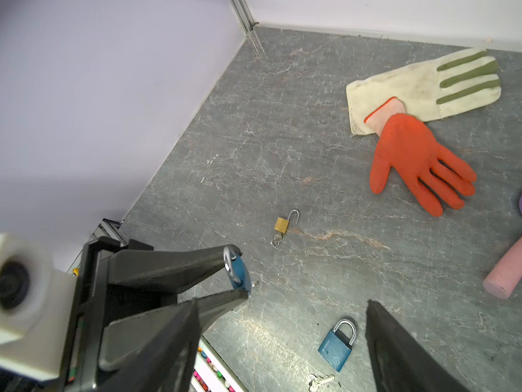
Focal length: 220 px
If a tool sweeps the pink handle leftward in the camera image, does the pink handle get closer to the brass padlock seen at (282,225)?
Answer:
yes
When swapping the pink handle and the brass padlock seen at (282,225), which object travels toward the right of the frame: the pink handle or the brass padlock seen at (282,225)?
Answer:
the brass padlock
Using the usual image convention with the origin at the top-left corner, which has a greater row index: the pink handle or the blue padlock seen at (334,350)?
Answer:
the blue padlock
If depth is the z coordinate along the optical axis, pointing away from the lens, is the depth of the pink handle higher than that of the brass padlock seen at (282,225)?
Answer:
no
A shout from the camera bounces off each object. Which of the brass padlock seen at (282,225) or the pink handle sends its echo back quicker?
Answer:
the pink handle
